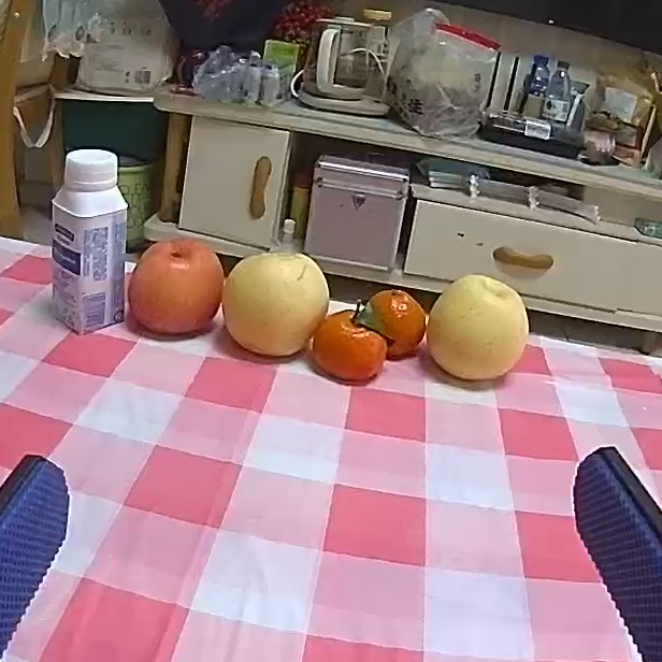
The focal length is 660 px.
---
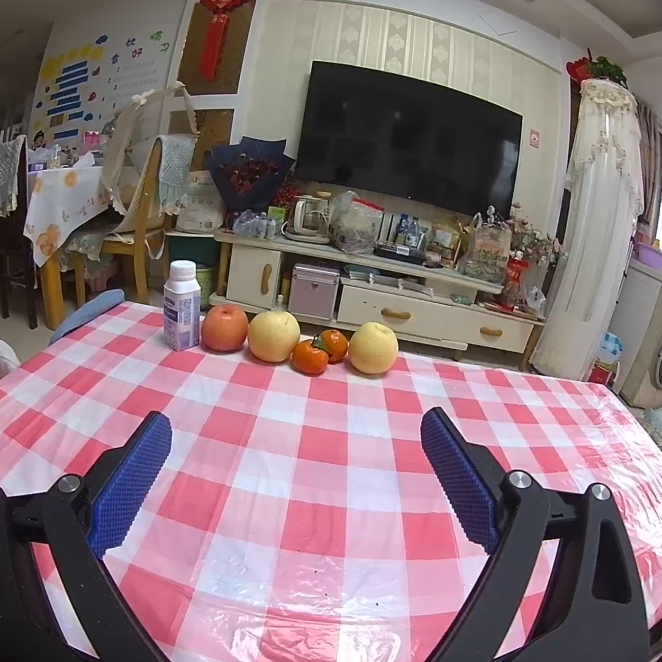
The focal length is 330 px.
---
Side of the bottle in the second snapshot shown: left.
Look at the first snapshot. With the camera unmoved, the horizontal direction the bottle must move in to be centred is right.
